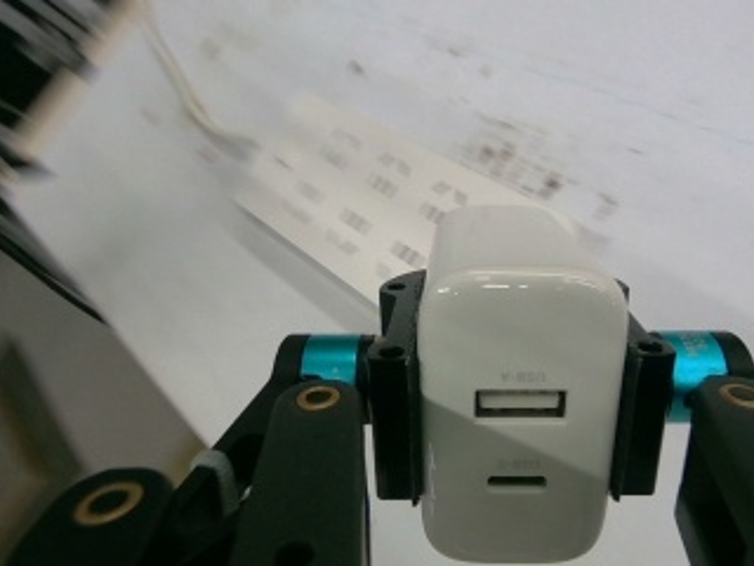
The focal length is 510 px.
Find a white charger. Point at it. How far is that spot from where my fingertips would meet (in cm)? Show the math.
Where the fingertips would meet: pixel (485, 312), depth: about 11.2 cm
White charger: pixel (524, 314), depth: about 7.3 cm
Ahead = object depth - fingertip depth = 7.3 - 11.2 = -3.9 cm
Right of the fingertips: about 0.2 cm
Down from the fingertips: about -0.2 cm
Total distance = sqrt(ahead^2 + right^2 + down^2) = sqrt((-3.9)^2 + 0.2^2 + (-0.2)^2) = 3.9 cm
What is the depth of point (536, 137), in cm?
29.3
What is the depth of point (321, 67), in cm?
38.1
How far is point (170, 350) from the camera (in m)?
0.347
